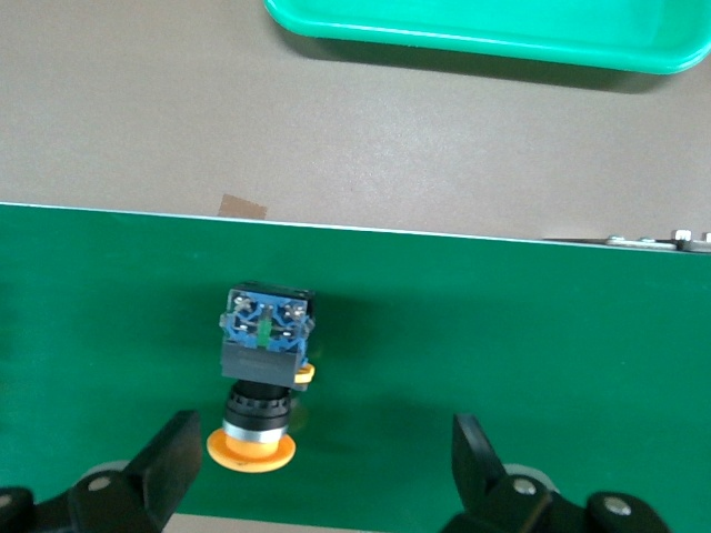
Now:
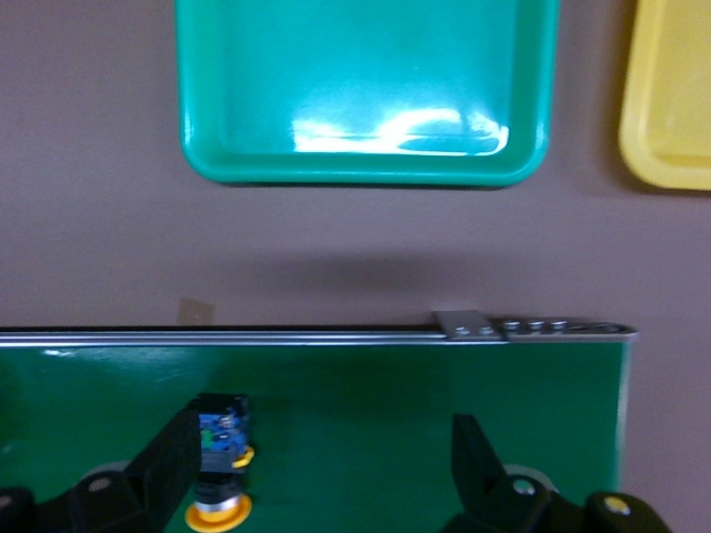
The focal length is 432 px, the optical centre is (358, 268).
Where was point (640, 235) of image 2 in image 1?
out of view
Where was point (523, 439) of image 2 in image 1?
[688, 387]
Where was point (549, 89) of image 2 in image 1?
out of view
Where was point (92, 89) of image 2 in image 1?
out of view
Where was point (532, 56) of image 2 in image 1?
out of view
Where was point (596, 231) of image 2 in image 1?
out of view
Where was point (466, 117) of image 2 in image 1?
out of view
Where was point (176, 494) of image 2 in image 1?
on the gripper
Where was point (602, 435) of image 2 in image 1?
out of view
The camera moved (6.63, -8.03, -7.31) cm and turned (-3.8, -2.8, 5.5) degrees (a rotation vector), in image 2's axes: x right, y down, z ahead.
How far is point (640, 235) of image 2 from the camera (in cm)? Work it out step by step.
Match in image 1: out of view, so can't triangulate
Estimated depth ≈ 31.0 cm
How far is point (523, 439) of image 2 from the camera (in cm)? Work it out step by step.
Match in image 1: (688, 387)
Lens distortion: small
With the camera's turn undone = (688, 387) rotated by (3.8, 2.8, -5.5) degrees = (727, 327)
Parallax in x = 727 - 523 = 204 px
Pixels from centre = 727 - 358 = 369 px
Depth = (focal length · move right - pixels from centre · move ahead) / parallax = (432 · 6.63 - 369 · (-7.31)) / 204 = (2864.16 - (-2697.39)) / 204 = 5561.55 / 204 = 27.3 cm
